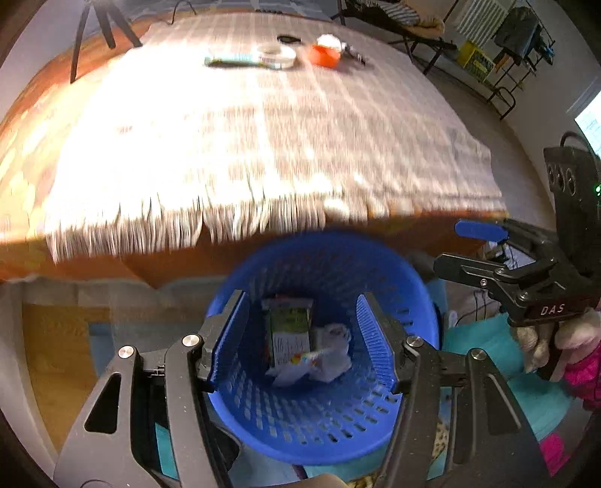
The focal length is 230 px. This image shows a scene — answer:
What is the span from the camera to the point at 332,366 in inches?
13.65

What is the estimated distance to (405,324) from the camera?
10.09 inches

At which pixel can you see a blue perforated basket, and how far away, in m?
(338, 424), 0.214 m

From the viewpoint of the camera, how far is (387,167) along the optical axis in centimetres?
21.5

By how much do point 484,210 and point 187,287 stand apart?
0.53 metres

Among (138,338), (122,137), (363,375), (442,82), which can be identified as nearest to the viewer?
(122,137)

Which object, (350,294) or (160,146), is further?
(350,294)

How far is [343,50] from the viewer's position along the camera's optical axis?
0.27m

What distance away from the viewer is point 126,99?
0.17 metres

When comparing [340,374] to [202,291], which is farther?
[202,291]

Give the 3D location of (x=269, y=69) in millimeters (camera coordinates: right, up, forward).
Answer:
(-39, 210, 230)

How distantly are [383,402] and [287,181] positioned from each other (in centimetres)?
27.2

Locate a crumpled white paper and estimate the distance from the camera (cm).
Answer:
[332,356], 35.2 cm

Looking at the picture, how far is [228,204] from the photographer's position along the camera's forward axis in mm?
157

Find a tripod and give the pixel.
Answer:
(105, 28)

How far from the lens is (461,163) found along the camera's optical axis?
27.8cm

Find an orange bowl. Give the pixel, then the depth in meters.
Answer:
(324, 54), 0.243 meters

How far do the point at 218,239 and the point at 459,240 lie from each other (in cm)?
39.6

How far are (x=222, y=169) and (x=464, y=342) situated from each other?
0.50 m

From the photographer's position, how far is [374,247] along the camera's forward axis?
23.4 cm

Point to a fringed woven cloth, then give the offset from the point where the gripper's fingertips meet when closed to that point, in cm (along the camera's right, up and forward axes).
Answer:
[262,142], offset (-3.2, 11.6, 5.4)

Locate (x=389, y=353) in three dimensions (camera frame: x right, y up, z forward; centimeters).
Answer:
(3.0, -3.9, 6.7)
